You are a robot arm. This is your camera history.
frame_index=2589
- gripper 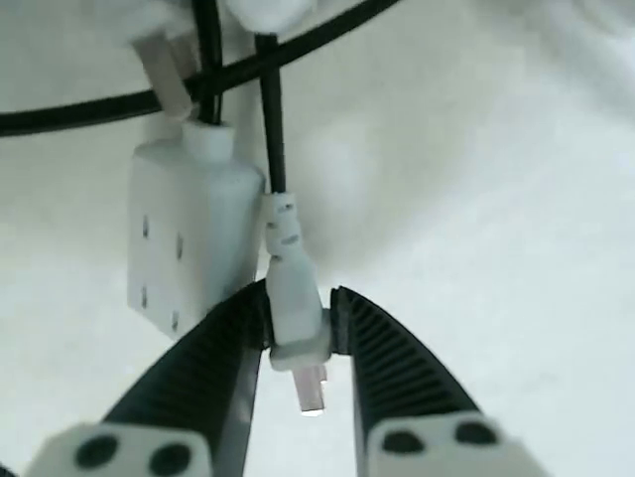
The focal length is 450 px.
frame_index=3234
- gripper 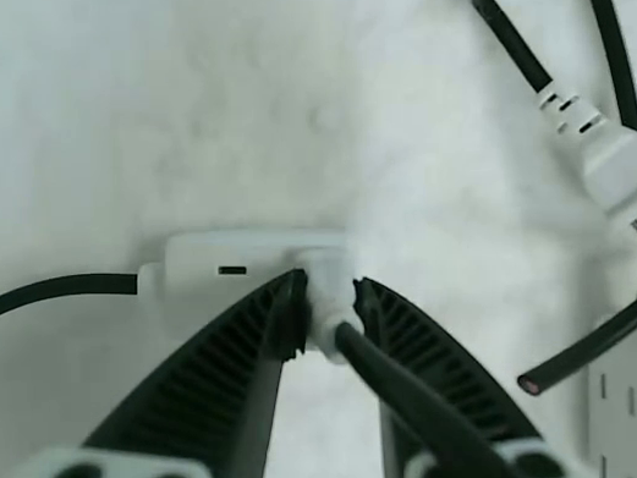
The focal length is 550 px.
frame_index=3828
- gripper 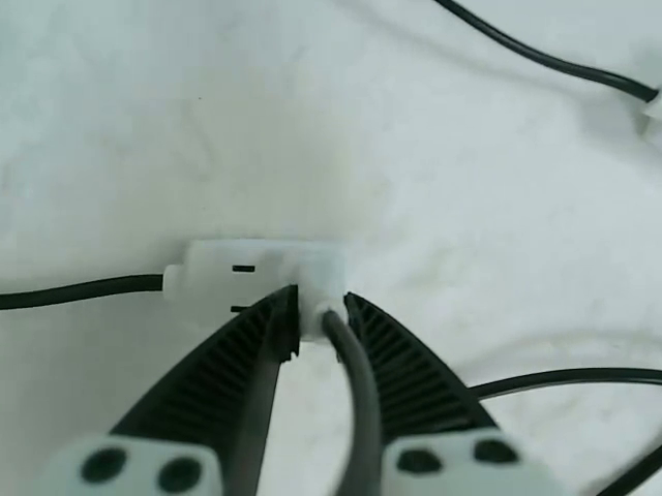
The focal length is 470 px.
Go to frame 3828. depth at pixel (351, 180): 6.3 inches
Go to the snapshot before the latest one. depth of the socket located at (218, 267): 5.9 inches
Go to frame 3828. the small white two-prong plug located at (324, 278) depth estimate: 5.6 inches
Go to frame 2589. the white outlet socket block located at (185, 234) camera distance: 4.4 inches
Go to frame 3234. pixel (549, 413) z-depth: 6.1 inches
